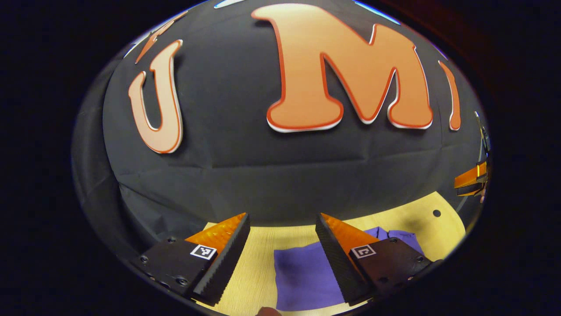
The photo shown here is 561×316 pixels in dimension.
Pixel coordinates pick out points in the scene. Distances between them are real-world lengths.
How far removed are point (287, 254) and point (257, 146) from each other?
1.136 ft

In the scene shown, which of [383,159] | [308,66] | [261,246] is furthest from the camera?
[261,246]

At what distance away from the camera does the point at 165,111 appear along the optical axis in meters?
0.228

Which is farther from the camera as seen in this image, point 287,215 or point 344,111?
point 287,215

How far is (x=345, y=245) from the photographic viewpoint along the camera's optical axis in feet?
0.252

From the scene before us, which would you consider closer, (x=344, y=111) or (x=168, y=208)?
(x=344, y=111)

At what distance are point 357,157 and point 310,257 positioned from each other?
0.318 metres

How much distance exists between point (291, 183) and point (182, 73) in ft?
1.272

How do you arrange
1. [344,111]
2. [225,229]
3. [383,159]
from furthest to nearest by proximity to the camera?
[383,159]
[344,111]
[225,229]

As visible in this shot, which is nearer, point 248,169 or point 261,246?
point 248,169

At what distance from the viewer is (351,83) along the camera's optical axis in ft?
0.570

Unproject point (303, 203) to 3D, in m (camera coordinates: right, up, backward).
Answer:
(0.063, -0.125, -0.354)

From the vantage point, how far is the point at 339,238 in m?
0.088

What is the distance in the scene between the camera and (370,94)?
0.577ft

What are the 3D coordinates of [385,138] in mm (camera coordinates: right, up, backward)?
(218, 54, -224)

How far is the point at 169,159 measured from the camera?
0.318m

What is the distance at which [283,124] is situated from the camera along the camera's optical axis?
23.5cm

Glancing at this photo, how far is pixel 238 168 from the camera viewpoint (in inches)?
12.08

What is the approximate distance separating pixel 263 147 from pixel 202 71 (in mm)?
224

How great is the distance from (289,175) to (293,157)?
0.170ft

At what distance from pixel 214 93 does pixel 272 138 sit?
15.5cm

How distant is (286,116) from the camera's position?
8.91 inches

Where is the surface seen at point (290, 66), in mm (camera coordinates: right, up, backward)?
(19, 173, -175)
